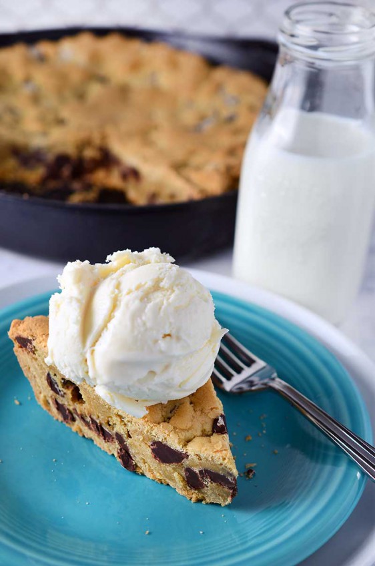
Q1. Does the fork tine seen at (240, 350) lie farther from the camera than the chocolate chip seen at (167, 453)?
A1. Yep

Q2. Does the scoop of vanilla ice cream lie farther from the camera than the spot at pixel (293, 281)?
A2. Nope

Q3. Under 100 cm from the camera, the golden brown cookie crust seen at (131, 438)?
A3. Yep

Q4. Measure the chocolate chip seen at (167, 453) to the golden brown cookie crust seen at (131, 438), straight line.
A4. About 2.0 cm

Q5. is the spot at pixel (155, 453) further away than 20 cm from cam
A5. Yep

